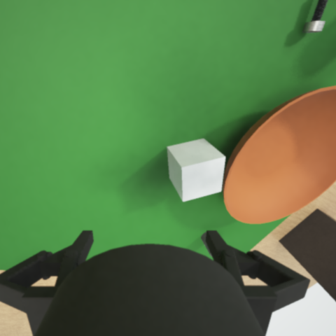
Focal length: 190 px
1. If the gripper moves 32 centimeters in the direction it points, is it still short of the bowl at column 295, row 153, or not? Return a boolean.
false
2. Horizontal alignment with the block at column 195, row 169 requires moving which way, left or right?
From what I can see, right.
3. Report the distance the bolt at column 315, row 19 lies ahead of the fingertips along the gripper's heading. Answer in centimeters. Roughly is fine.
Still 10 centimeters.
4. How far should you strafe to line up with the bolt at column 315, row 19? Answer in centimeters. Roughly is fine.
Close to 16 centimeters to the right.
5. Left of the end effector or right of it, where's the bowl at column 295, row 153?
Right!
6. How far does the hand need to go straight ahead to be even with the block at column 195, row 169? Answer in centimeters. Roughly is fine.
Roughly 7 centimeters.
